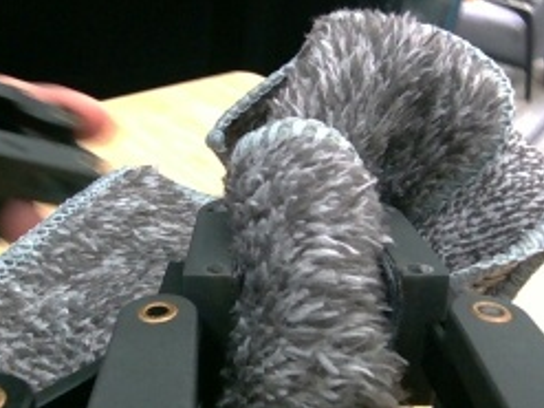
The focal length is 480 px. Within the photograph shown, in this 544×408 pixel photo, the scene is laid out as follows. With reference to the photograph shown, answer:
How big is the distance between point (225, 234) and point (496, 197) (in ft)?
0.184

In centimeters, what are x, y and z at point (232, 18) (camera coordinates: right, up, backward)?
(-11.9, 55.1, -142.3)

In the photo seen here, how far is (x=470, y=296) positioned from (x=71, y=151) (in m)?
0.131

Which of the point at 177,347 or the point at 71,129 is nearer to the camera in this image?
the point at 177,347

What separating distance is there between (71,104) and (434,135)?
122 mm

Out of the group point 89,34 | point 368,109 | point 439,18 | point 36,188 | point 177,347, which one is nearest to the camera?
point 177,347

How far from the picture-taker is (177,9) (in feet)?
4.237

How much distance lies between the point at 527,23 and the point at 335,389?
10.412 ft

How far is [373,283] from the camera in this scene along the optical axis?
0.235 feet

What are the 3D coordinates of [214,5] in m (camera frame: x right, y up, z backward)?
(-0.167, 0.576, -1.385)

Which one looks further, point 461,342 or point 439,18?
point 439,18

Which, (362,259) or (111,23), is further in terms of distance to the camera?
(111,23)

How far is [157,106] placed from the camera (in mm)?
567

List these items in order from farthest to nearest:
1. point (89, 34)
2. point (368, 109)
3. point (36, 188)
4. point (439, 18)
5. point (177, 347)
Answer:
point (439, 18), point (89, 34), point (36, 188), point (368, 109), point (177, 347)

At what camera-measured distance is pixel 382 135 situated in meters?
0.093

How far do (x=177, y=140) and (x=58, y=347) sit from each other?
1.418 feet

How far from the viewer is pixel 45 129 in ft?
0.498

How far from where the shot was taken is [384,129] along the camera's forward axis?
9.3 cm

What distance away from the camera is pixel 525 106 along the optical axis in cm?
278.0

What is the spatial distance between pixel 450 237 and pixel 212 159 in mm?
388

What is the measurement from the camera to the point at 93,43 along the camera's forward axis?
114.6 centimetres

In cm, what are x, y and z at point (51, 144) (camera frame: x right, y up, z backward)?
(-7.1, 1.9, -15.2)

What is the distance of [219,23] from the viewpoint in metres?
1.423
